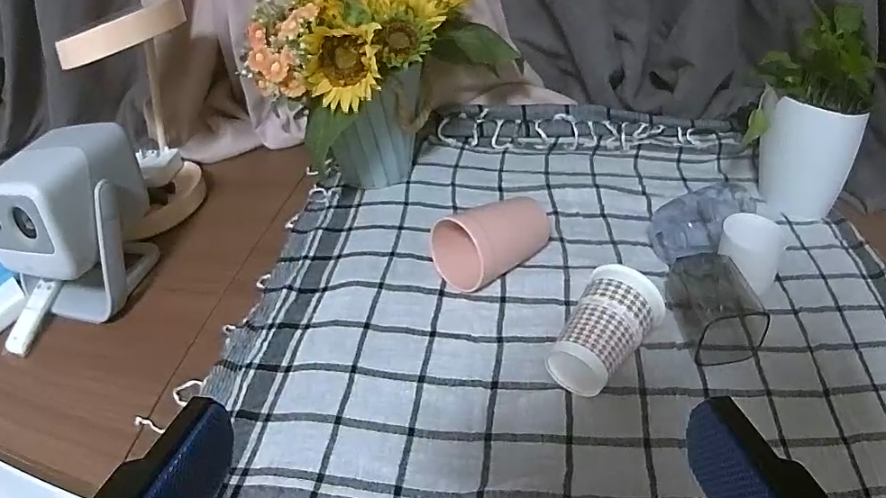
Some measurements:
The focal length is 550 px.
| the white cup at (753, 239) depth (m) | 0.471 |
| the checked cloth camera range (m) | 0.368 |
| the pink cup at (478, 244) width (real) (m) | 0.064 |
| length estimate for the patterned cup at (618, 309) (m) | 0.108 |
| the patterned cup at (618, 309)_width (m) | 0.059 |
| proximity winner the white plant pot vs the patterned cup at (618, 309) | patterned cup |
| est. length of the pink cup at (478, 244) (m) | 0.120 |
